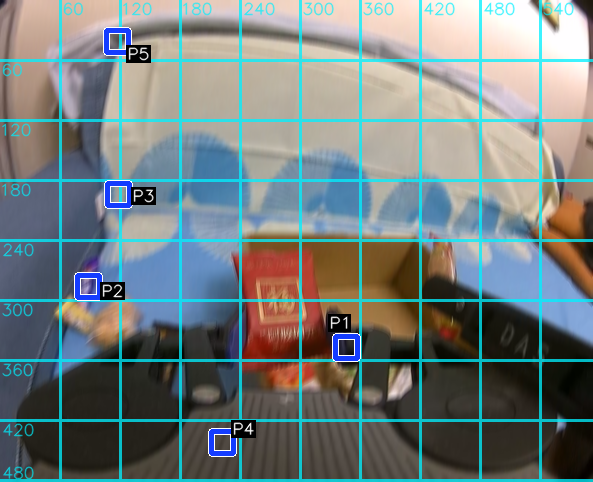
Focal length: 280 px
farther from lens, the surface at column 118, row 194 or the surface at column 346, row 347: The surface at column 118, row 194.
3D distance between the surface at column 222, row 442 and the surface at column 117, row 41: 69 centimetres.
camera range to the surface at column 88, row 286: 35 centimetres.
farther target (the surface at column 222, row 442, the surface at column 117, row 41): The surface at column 117, row 41.
